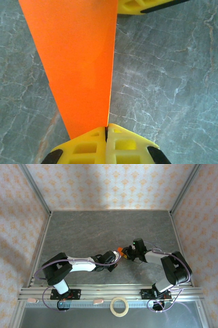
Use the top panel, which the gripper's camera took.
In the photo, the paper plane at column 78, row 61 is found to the left of the gripper.
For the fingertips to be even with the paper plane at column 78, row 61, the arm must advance 0.04 m.
